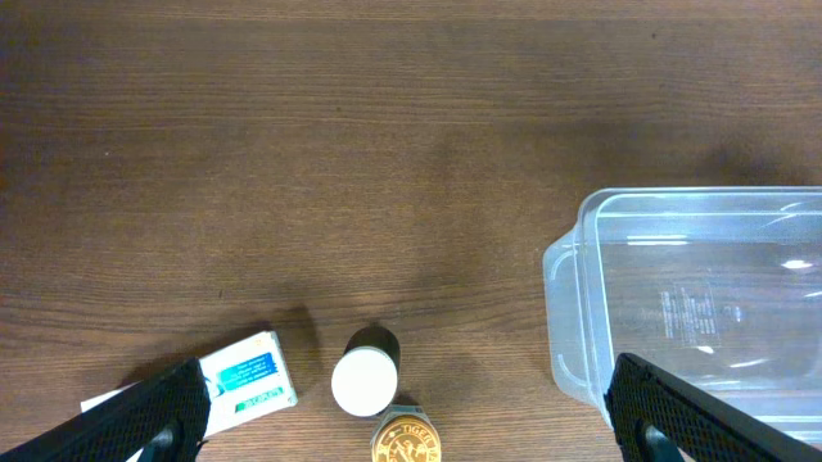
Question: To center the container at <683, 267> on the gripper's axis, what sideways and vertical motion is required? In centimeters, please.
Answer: 21.4 centimeters right, 9.6 centimeters down

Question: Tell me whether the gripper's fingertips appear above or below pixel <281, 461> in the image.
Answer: above

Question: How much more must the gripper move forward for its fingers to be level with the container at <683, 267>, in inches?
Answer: 8.2 inches

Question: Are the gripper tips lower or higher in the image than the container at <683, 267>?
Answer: lower

